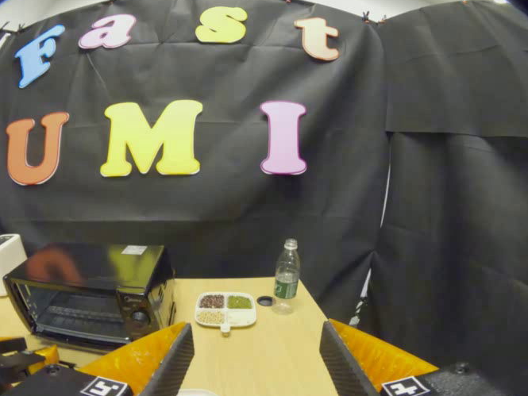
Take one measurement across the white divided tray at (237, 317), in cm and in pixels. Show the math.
Actual size ≈ 15.2 cm
Edge pixels: (194, 313), (256, 313)
Apparent size = 256 − 194 = 62 px
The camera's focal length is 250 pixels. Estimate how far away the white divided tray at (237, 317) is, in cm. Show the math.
Distance from the camera = focal length × actual size / apparent size = 250 × 15.2 / 62 = 61.3 cm
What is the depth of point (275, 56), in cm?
77.3
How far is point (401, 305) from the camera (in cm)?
80.6
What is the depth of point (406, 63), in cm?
72.1
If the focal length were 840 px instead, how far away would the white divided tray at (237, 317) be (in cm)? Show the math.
Distance from the camera = focal length × actual size / apparent size = 840 × 15.2 / 62 = 205.9 cm
